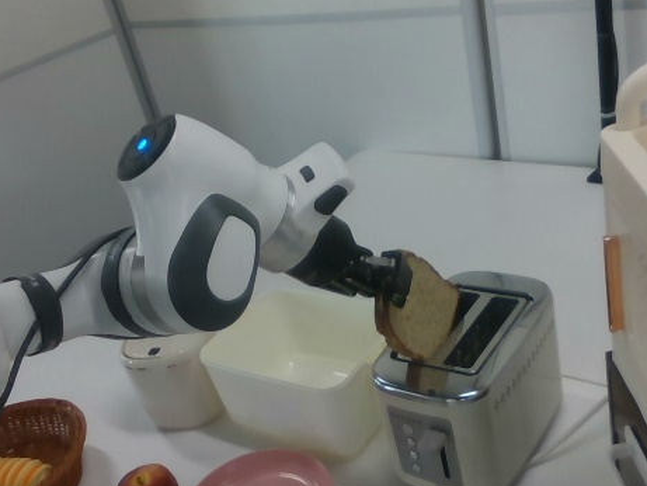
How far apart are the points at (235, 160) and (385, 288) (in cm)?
25.0
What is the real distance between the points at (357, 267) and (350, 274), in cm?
1.7
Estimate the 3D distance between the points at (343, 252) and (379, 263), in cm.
4.3
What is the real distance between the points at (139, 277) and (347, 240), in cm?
22.3
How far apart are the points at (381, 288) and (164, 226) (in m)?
0.285
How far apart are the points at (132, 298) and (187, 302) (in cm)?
5.8
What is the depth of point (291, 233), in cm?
77.3
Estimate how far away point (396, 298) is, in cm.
92.7
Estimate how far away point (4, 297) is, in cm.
67.3
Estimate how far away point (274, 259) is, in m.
0.786
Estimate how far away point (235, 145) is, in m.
0.734
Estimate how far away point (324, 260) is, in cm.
81.7
